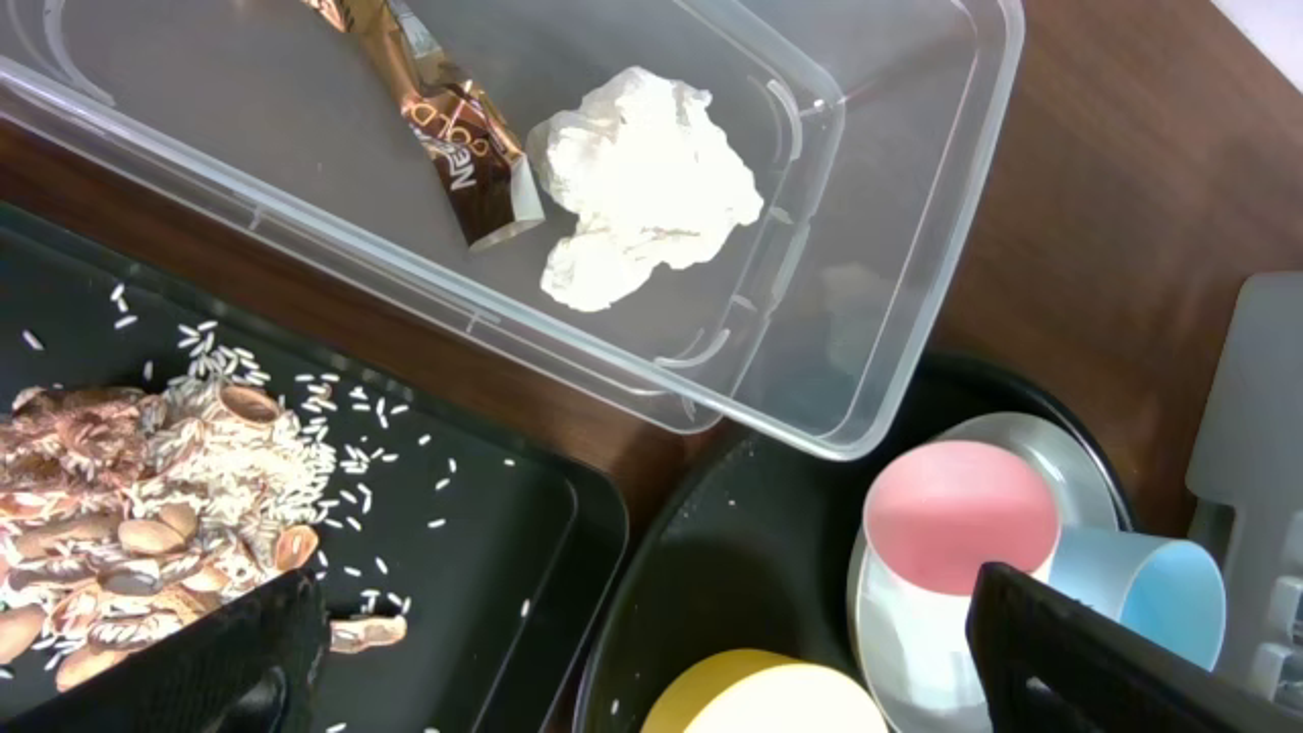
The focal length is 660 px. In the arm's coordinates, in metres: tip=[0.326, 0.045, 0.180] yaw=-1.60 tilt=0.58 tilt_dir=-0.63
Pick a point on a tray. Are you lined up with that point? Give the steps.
Tray: pixel (526, 548)
Where the gripper would land: (487, 452)
Offset right in the picture ≈ 0.017 m
Offset up in the picture ≈ -0.042 m
Picture right, in the arm's axes = (cos(yaw), sin(yaw)) = (cos(-1.60), sin(-1.60)) = (-0.029, -1.000)
Picture up, in the arm's axes = (-sin(yaw), cos(yaw)) = (1.000, -0.029)
Move = offset right × picture right + offset up × picture up = 0.017 × (-0.029, -1.000) + (-0.042) × (1.000, -0.029) = (-0.042, -0.016) m
Goal = tip + move = (0.326, 0.045) + (-0.042, -0.016) = (0.284, 0.029) m
Distance to move = √((-0.042)² + (-0.016)²) = 0.045 m
Lined up (within 0.02 m)? 0.045 ≥ 0.02, so no
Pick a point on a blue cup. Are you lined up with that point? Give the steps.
Blue cup: pixel (1147, 579)
Where the gripper would land: (487, 452)
Offset right in the picture ≈ 0.308 m
Offset up in the picture ≈ -0.064 m
Picture right, in the arm's axes = (cos(yaw), sin(yaw)) = (cos(-1.60), sin(-1.60)) = (-0.029, -1.000)
Picture up, in the arm's axes = (-sin(yaw), cos(yaw)) = (1.000, -0.029)
Move = offset right × picture right + offset up × picture up = 0.308 × (-0.029, -1.000) + (-0.064) × (1.000, -0.029) = (-0.073, -0.306) m
Goal = tip + move = (0.326, 0.045) + (-0.073, -0.306) = (0.253, -0.261) m
Distance to move = √((-0.073)² + (-0.306)²) = 0.315 m
Lined up (within 0.02 m)? 0.315 ≥ 0.02, so no
